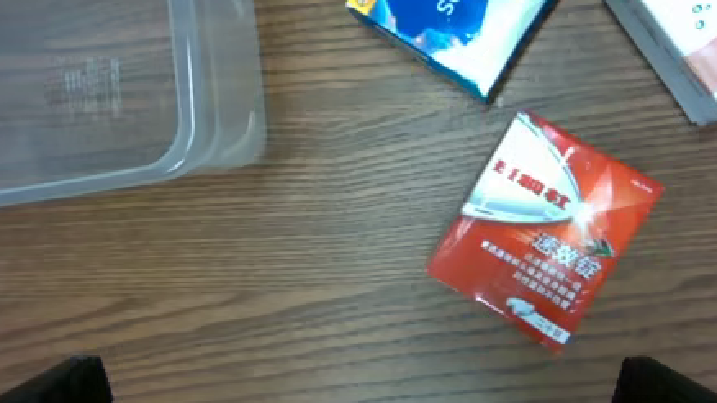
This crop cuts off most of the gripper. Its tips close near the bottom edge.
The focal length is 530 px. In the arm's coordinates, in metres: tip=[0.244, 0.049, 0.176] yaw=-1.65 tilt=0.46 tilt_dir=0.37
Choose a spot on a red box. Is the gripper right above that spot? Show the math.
Red box: pixel (560, 202)
Going straight down, the gripper lands at: (426, 260)
Gap right in the image ≈ 0.059 m
Gap up in the image ≈ 0.028 m
Image right, in the arm's axes = (cos(yaw), sin(yaw)) = (cos(-1.65), sin(-1.65)) = (-0.079, -0.997)
Image up, in the arm's axes = (-sin(yaw), cos(yaw)) = (0.997, -0.079)
Move = gap right · image right + gap up · image up = 0.059 · (-0.079, -0.997) + 0.028 · (0.997, -0.079) = (0.023, -0.061) m
Target = tip + move = (0.244, 0.049) + (0.023, -0.061) = (0.267, -0.012) m
Distance to move = √(0.023² + (-0.061)²) = 0.065 m
Lined up (within 0.02 m)? 0.065 ≥ 0.02, so no
